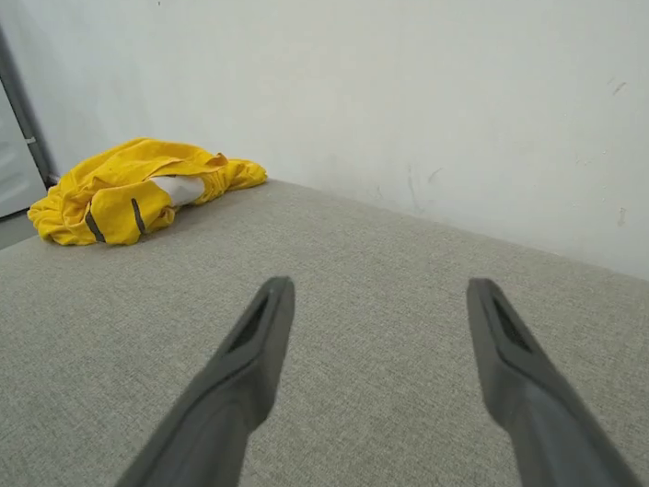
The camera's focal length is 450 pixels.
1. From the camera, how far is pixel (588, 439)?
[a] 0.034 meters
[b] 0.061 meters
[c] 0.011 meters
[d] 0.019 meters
[b]
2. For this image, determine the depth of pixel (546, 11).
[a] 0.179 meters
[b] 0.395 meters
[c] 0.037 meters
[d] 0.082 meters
[b]
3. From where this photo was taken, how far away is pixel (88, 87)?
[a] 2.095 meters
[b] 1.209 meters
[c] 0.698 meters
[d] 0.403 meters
[b]
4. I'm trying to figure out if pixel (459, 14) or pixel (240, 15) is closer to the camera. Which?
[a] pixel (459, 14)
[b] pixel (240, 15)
[a]
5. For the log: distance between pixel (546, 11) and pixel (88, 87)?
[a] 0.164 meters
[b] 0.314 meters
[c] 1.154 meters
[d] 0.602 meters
[c]
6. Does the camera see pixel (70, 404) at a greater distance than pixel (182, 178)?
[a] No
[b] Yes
[a]
